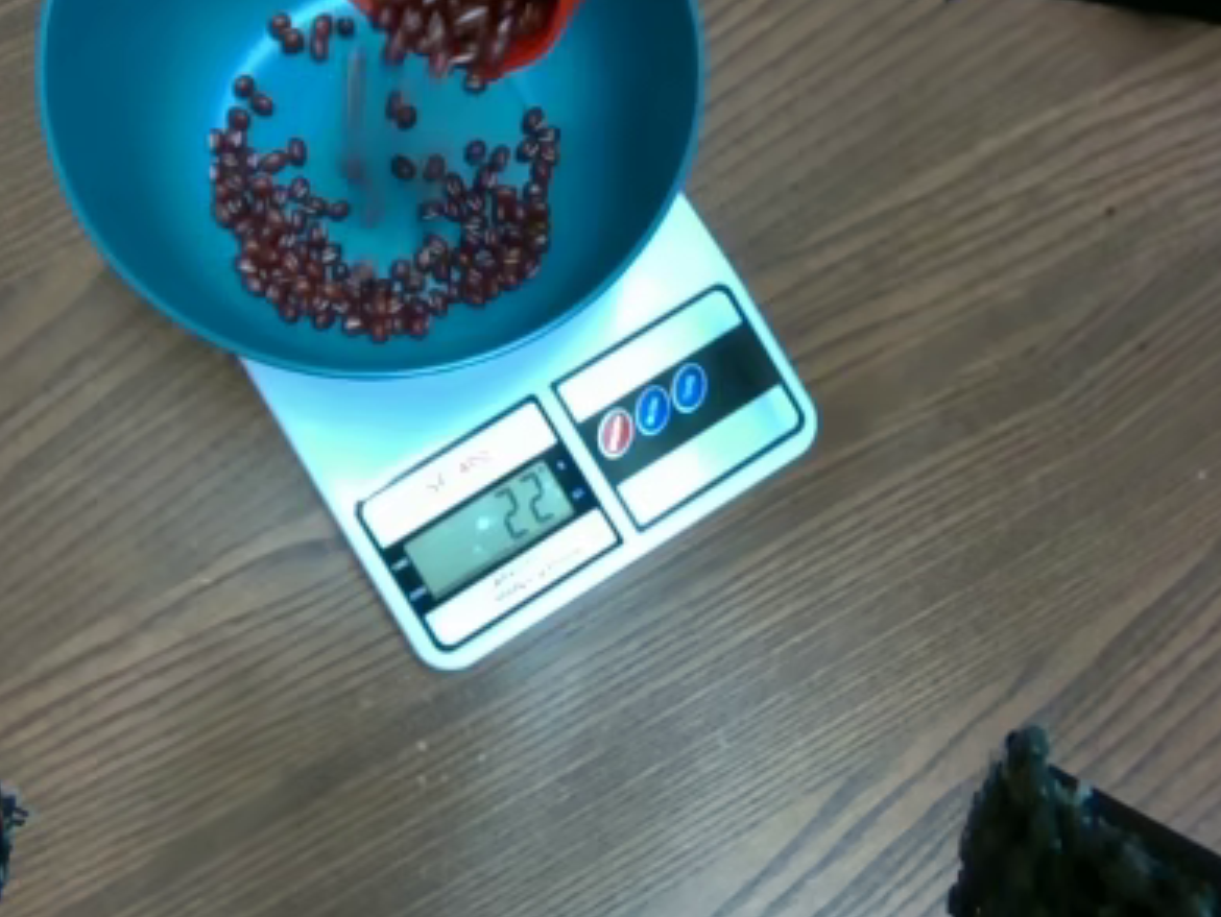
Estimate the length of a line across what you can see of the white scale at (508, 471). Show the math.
Real size ≈ 15.1 cm
Edge pixels: (342, 524), (744, 287)
Size in pixels = √((744 − 342)² + (524 − 287)²) = 467 px
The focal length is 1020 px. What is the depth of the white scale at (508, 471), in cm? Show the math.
Distance = focal length × real size ÷ size in pixels = 1020 × 15.1 ÷ 467 = 33.0 cm
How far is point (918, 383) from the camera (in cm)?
35.6
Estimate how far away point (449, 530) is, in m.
0.320
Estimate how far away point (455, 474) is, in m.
0.321
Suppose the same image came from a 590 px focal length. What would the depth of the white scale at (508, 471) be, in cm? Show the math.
Distance = focal length × real size ÷ size in pixels = 590 × 15.1 ÷ 467 = 19.1 cm
